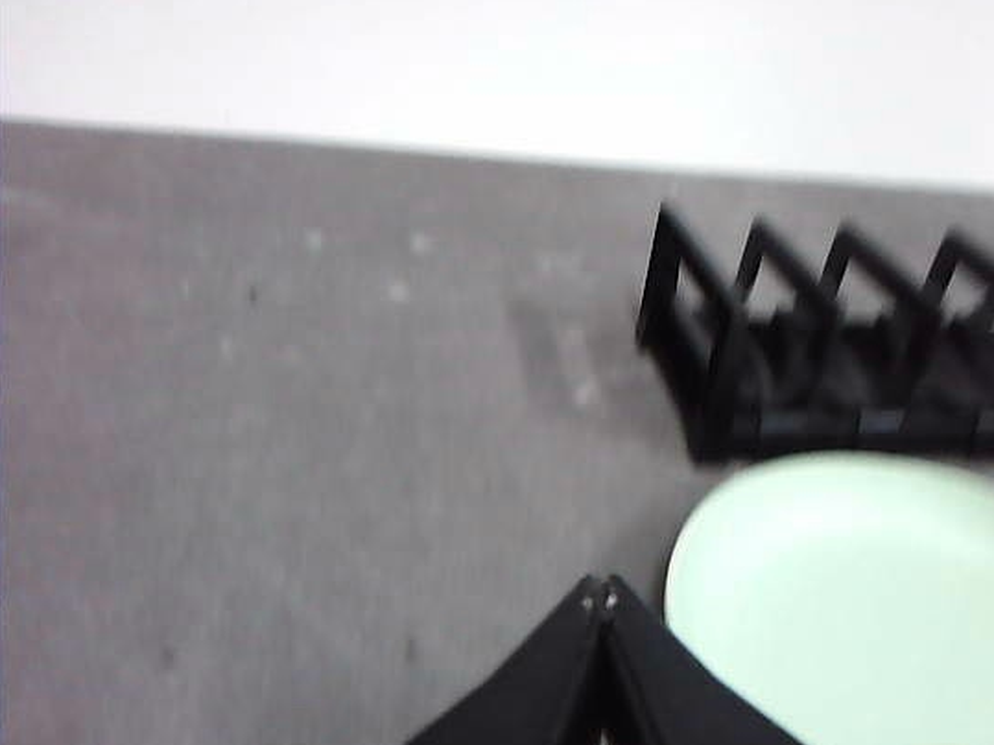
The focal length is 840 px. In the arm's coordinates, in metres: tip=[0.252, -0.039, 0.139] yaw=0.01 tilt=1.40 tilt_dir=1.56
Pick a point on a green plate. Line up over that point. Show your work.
Green plate: at (917, 620)
Going straight down, the gripper lands: below the image
Gap right in the image: about 0.134 m
Gap up in the image: about 0.133 m
Image right, in the arm's axes = (cos(yaw), sin(yaw)) = (cos(0.01), sin(0.01)) = (1.000, 0.010)
Image up, in the arm's axes = (-sin(yaw), cos(yaw)) = (-0.010, 1.000)
Move = gap right * image right + gap up * image up = 0.134 * (1.000, 0.010) + 0.133 * (-0.010, 1.000) = (0.133, 0.134) m
New position = tip + move = (0.252, -0.039) + (0.133, 0.134) = (0.385, 0.095) m
Distance to move = sqrt(0.133^2 + 0.134^2) = 0.189 m
Lined up already (within 0.02 m)? 0.189 >= 0.02, so no
